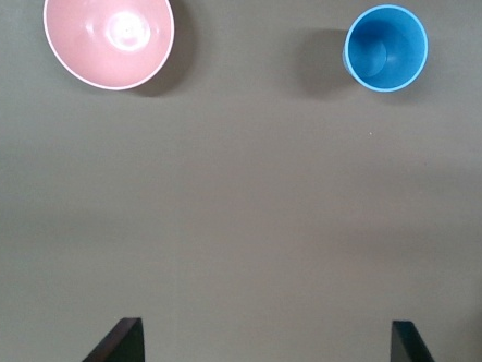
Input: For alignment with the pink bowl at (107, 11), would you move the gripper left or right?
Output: I'd say left.
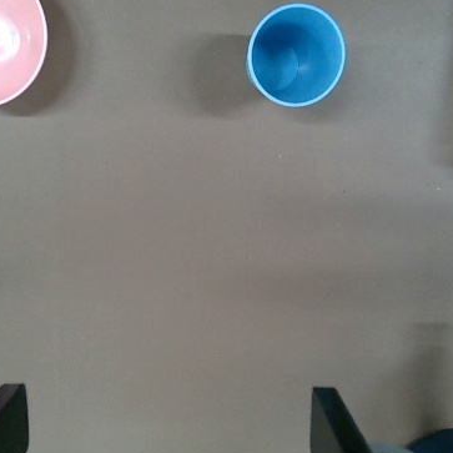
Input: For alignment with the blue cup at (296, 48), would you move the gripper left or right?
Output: I'd say right.
